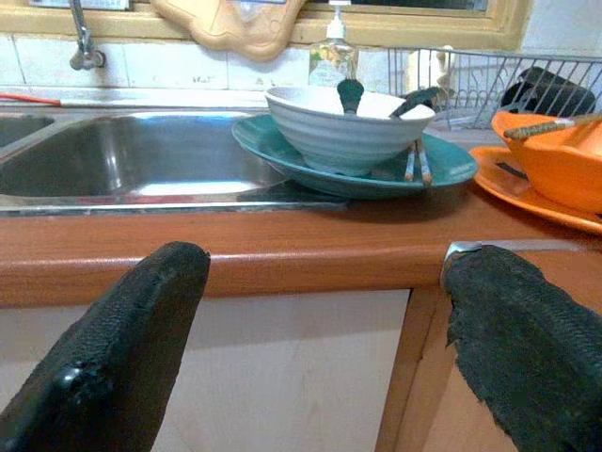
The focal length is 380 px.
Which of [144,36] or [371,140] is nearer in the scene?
[371,140]

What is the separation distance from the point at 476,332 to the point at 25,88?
0.871 meters

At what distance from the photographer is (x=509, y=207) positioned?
0.328 meters

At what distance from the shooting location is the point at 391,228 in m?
0.290

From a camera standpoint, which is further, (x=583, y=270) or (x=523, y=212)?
(x=523, y=212)

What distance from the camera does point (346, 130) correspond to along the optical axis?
0.301 metres

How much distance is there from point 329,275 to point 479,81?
2.310 ft

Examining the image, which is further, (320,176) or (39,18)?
(39,18)

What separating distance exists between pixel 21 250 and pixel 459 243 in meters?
0.298

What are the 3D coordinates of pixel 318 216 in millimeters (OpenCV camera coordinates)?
(14, -5, 303)

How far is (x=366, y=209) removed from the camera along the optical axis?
31.5cm

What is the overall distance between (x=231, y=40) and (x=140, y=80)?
19.2cm

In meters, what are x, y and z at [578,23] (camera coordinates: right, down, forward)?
(0.549, -0.394, 0.748)

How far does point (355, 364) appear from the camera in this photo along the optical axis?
1.131ft

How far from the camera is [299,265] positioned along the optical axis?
25.7 centimetres

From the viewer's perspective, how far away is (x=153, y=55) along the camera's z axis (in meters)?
0.701

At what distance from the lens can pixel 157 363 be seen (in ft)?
0.237

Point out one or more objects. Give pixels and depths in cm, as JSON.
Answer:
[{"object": "white bowl", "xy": [348, 126], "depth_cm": 29.8}]
